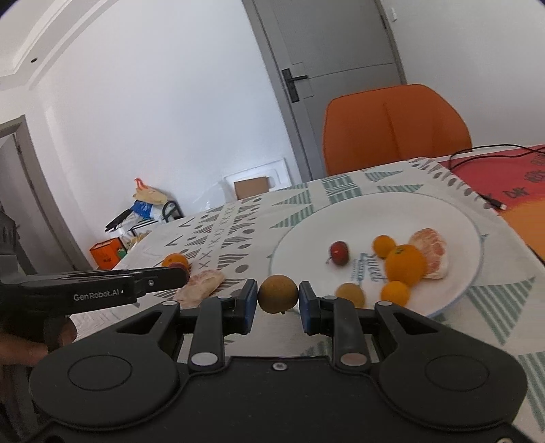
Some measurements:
pixel (473, 234) depth estimate (metres) = 0.18
direct distance pixel (360, 27)–pixel (473, 234) (metres) = 1.69
distance from pixel (76, 318) to pixel (280, 47) (metres) = 1.69
farther from camera (pixel (360, 27) vs pixel (76, 318)) = pixel (360, 27)
front-most of pixel (246, 259), pixel (280, 47) = pixel (246, 259)
spatial distance pixel (246, 259) to pixel (302, 168) (metres) = 1.46
